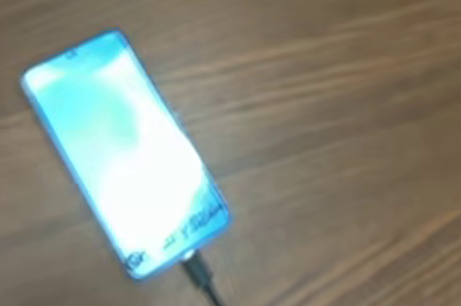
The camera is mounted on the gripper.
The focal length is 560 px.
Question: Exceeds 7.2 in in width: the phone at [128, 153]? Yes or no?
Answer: No.

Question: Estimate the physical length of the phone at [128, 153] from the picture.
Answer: 6 in.

